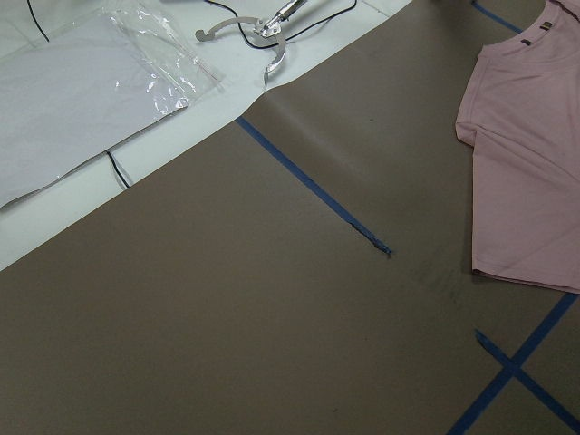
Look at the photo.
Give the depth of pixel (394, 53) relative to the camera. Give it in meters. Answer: 0.578m
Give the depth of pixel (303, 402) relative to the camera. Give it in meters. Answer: 0.367m
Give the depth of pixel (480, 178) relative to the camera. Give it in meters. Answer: 0.476m
